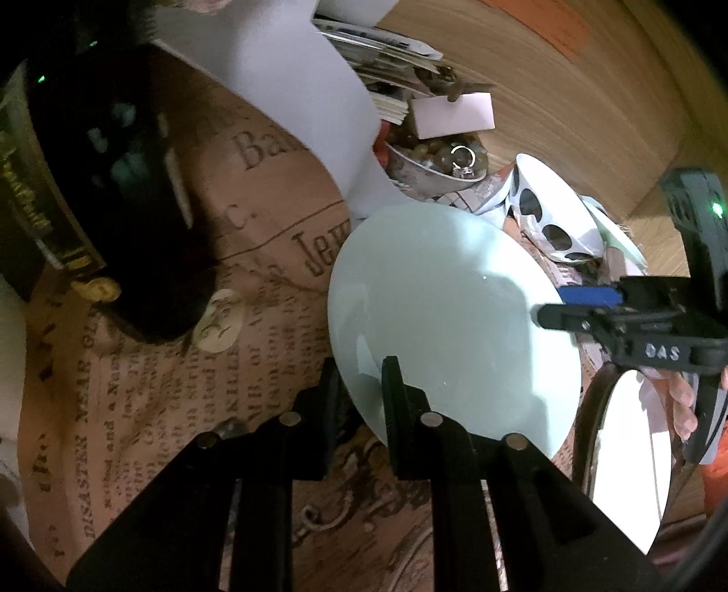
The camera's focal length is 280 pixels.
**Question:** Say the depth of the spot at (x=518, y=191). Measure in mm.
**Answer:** 230

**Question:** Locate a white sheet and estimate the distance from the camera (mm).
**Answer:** (x=310, y=105), 106 mm

